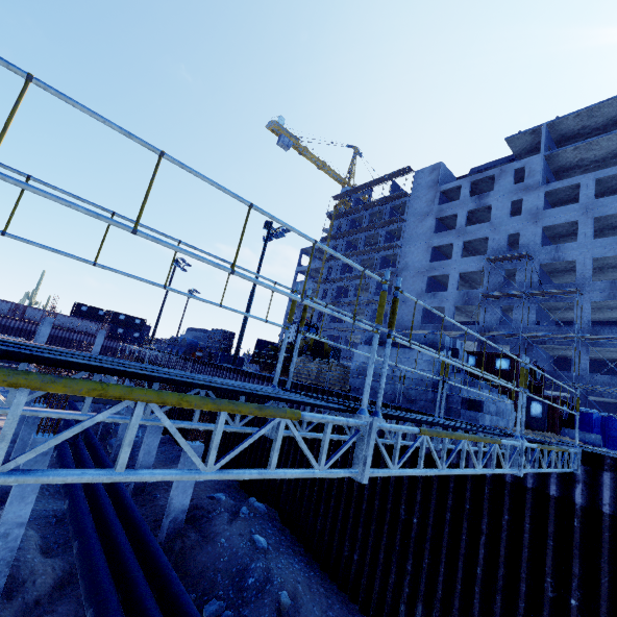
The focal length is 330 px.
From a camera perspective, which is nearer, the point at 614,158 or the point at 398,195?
the point at 614,158

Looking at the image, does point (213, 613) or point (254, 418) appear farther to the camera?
point (254, 418)

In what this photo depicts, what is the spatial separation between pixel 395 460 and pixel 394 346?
37.8 feet

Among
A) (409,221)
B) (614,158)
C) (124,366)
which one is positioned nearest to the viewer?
(124,366)

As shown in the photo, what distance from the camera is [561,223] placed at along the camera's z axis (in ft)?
103

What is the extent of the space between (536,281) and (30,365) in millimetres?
45564

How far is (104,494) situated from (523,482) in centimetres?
1538

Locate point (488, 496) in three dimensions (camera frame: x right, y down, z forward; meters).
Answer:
(4.95, 5.18, 9.04)

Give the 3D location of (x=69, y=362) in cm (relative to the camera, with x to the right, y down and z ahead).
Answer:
(-123, 28, 174)

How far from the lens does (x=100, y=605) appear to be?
8.26m

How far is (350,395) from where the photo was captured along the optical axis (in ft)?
45.7

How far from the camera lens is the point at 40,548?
12707 millimetres

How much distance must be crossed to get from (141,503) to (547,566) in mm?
16157

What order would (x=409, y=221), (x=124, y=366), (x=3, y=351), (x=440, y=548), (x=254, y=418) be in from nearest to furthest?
(x=3, y=351) → (x=124, y=366) → (x=440, y=548) → (x=254, y=418) → (x=409, y=221)

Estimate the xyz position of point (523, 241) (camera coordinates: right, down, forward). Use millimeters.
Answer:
(22051, -6864, 33564)

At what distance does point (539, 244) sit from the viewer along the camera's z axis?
3236 centimetres

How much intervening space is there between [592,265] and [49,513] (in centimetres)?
4112

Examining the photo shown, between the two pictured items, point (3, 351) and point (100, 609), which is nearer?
point (3, 351)

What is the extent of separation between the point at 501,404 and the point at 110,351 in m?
63.4

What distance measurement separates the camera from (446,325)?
3717 cm

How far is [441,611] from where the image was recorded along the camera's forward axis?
29.9 feet

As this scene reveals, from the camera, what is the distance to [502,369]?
24.2 m

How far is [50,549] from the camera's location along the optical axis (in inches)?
513
